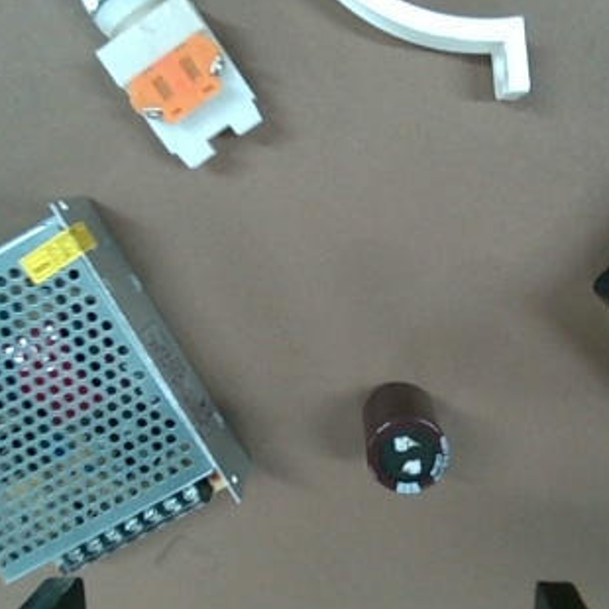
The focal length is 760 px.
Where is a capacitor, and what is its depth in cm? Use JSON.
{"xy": [405, 444], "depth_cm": 27.6}
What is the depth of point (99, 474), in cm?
28.4
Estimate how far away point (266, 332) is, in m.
0.31
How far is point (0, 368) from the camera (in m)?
0.27
